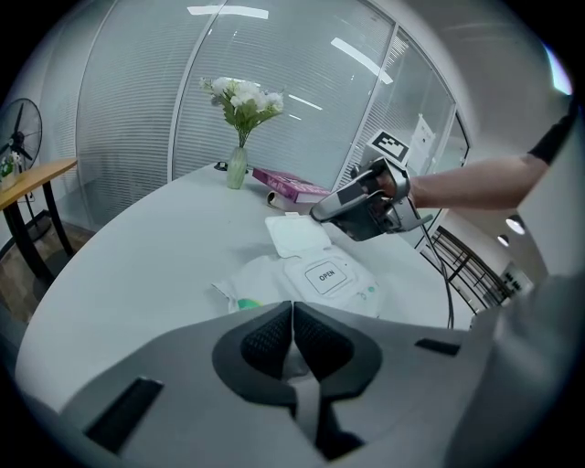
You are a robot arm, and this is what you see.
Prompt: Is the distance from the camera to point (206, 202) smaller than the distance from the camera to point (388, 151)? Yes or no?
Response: No.

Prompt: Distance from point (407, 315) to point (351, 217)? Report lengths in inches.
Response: Approx. 8.1 inches.

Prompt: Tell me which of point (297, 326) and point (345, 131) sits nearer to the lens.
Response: Point (297, 326).

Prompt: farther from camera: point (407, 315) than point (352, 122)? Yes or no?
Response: No.

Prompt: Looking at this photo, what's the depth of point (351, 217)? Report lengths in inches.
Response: Approx. 8.2 inches.

